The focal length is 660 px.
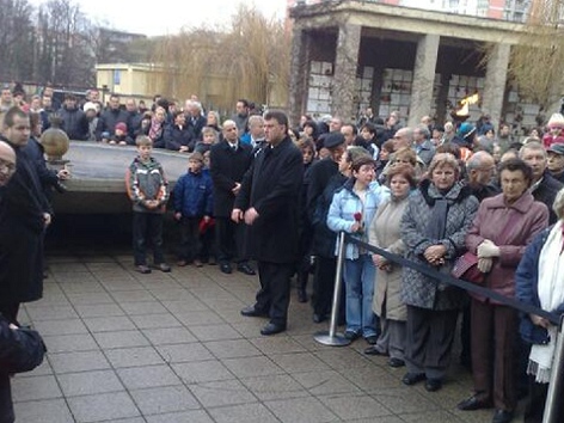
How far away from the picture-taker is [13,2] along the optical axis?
5257 cm

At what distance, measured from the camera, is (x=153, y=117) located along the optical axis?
1319 centimetres

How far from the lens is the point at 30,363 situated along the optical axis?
8.75 feet

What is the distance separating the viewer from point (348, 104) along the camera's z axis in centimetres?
2076

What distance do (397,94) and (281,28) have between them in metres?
9.37

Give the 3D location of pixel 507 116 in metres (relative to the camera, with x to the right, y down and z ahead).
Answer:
(8.22, -3.47, 24.60)

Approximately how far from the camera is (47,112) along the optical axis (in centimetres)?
1402

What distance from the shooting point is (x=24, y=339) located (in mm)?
2666

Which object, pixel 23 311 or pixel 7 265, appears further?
pixel 23 311

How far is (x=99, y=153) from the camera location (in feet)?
38.4

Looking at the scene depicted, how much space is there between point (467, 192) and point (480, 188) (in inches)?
20.3

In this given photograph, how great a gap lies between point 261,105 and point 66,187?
71.2 feet

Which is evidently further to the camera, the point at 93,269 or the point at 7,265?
the point at 93,269

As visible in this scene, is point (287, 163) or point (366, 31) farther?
point (366, 31)

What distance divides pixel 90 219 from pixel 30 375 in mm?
4844

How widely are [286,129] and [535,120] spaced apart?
20.1m

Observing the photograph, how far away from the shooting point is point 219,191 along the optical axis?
27.9 feet

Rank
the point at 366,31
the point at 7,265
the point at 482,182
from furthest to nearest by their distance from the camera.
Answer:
the point at 366,31, the point at 482,182, the point at 7,265

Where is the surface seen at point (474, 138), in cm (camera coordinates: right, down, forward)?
(361, -138, 1258)

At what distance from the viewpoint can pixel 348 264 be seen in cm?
659

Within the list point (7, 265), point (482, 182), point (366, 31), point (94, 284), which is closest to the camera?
point (7, 265)

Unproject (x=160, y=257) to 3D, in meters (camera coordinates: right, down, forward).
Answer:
(-1.57, 0.60, 8.50)

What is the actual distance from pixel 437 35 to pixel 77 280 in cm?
1732
